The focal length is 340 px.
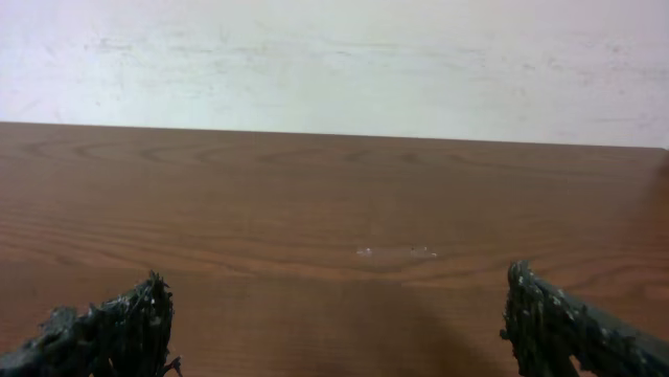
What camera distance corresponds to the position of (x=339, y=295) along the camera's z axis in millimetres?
306

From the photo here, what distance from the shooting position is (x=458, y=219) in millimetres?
406

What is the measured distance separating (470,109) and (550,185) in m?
0.184

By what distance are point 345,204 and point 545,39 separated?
16.25 inches

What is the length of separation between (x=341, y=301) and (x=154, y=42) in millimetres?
520

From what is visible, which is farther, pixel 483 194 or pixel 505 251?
pixel 483 194

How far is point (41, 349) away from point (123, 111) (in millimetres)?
669

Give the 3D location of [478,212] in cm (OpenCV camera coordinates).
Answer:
(18.2, 3.1, 41.9)

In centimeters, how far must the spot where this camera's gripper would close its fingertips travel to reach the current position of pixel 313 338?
19.5

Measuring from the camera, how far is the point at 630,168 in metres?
0.524

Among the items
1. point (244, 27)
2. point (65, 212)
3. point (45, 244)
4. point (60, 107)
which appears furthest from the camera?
point (60, 107)

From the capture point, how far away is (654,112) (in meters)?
0.568

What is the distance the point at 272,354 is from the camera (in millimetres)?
258

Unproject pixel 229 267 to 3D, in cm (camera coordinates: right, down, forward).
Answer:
(-10.1, 8.0, 33.4)

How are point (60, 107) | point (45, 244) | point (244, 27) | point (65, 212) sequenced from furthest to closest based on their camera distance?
point (60, 107) > point (244, 27) > point (65, 212) > point (45, 244)

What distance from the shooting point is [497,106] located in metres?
0.577

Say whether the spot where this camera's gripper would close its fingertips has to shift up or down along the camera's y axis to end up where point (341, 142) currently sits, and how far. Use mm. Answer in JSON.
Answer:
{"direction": "up", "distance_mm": 110}

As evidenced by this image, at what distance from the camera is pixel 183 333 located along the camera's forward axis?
0.271 meters

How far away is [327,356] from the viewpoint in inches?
10.10

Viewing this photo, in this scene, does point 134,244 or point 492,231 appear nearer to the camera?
point 134,244

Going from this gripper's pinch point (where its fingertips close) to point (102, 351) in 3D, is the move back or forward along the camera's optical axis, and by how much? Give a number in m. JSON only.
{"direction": "back", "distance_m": 0.024}

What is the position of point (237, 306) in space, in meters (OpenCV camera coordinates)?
(-0.082, 0.104, 0.295)

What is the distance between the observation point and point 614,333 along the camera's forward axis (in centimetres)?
6.1

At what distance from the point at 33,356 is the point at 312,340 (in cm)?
22.9

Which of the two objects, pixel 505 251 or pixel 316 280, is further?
pixel 505 251

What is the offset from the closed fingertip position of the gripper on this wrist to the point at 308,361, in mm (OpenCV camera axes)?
(-17, 96, 158)

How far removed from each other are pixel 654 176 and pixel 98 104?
3.040 feet
